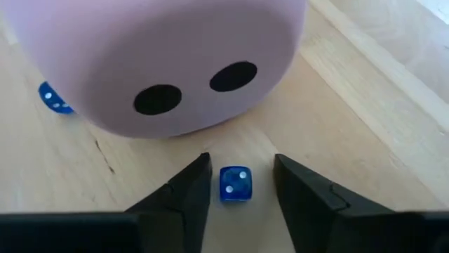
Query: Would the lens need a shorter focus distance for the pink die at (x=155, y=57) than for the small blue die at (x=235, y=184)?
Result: yes
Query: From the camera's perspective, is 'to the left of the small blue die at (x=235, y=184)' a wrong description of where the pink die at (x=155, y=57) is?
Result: no
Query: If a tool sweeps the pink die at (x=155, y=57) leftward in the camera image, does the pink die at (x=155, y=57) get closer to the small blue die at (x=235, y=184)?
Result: no
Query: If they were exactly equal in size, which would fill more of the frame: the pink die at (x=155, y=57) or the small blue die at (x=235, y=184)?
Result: the pink die
